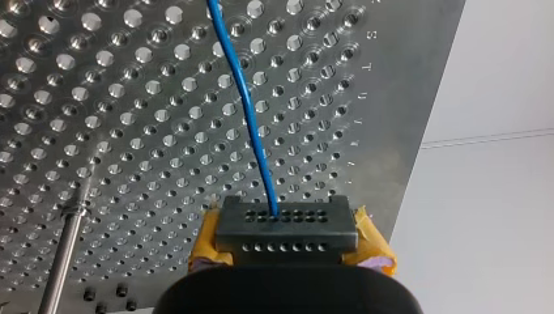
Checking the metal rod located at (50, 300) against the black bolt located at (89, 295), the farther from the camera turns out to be the black bolt.
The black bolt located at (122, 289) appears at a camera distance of 37.1 centimetres.
